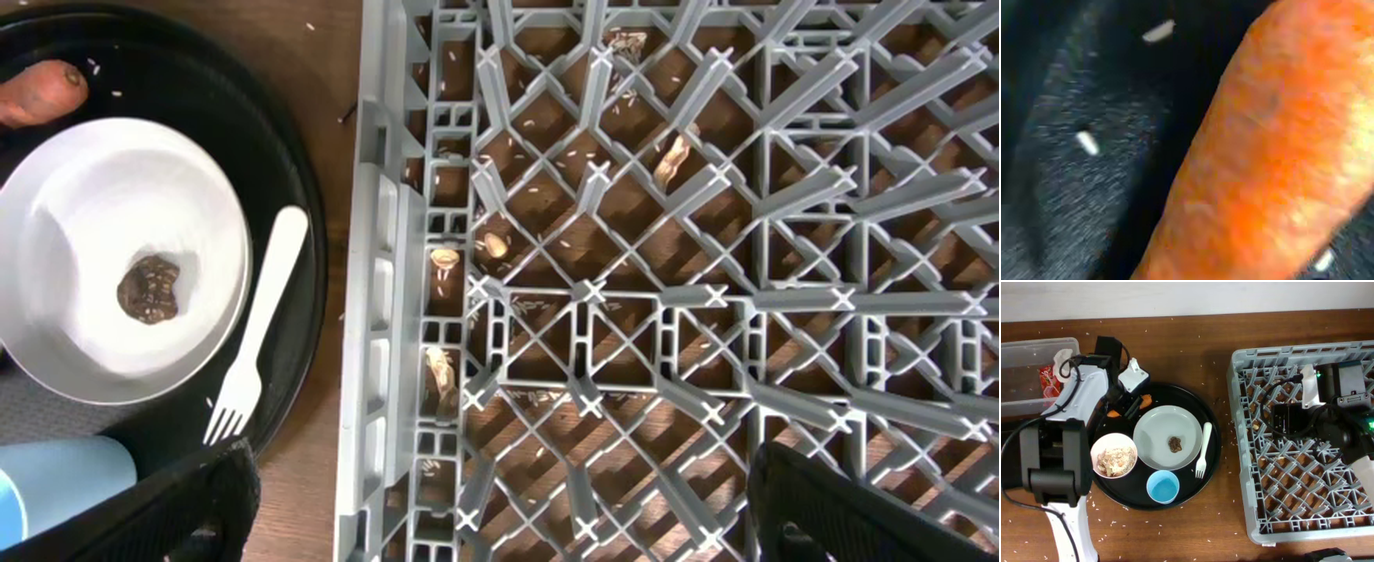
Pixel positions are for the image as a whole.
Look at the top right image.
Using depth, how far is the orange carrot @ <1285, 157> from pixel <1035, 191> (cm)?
Looks like 5.6 cm.
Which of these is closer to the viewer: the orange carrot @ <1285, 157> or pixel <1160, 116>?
The orange carrot @ <1285, 157> is nearer the lens.
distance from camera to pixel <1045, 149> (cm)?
The depth is 9.7 cm.
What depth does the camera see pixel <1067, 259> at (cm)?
Somewhere near 10.5 cm.
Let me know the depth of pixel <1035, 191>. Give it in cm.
Close to 9.9 cm.
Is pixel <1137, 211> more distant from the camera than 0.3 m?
No
